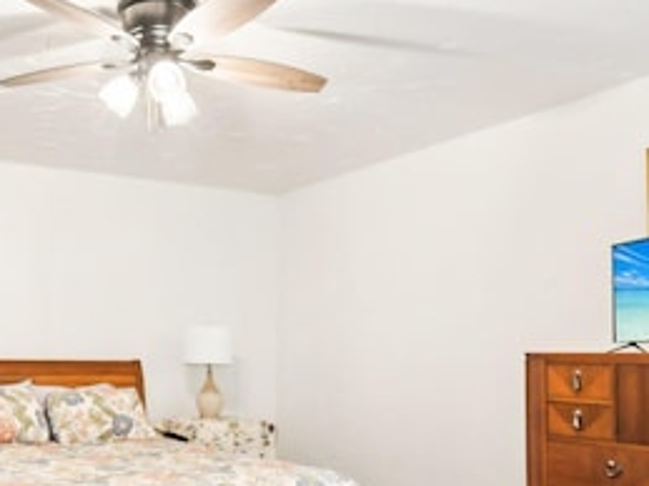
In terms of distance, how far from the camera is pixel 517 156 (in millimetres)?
4358

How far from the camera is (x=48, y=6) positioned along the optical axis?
2176mm

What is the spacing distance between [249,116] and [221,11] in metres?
1.77

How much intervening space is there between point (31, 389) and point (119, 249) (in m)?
1.34

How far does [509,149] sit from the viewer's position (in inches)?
173

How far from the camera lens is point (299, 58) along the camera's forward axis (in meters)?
3.37

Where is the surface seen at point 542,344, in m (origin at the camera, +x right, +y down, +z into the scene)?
(1.06, 0.53, 4.09)

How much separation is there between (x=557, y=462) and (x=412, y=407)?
1473 millimetres

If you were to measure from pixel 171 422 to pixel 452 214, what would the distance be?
2.16m

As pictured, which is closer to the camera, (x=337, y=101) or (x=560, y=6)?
(x=560, y=6)

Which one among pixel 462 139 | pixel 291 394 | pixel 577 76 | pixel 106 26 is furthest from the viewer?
pixel 291 394

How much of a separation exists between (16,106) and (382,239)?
2.42 metres

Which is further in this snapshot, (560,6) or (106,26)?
(560,6)

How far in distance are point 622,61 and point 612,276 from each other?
91 cm

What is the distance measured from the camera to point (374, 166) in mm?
5178

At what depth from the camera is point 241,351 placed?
570 centimetres

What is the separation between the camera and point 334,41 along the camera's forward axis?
3.21 meters

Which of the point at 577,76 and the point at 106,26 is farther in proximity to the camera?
the point at 577,76

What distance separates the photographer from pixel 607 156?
3988 mm

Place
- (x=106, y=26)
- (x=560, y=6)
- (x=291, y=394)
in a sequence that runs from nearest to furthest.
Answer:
(x=106, y=26)
(x=560, y=6)
(x=291, y=394)

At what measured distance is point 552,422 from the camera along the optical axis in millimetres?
3356

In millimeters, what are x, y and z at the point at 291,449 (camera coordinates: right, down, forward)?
(-252, 1543, 5582)

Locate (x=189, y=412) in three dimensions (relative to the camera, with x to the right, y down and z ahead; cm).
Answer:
(-98, 123, 534)
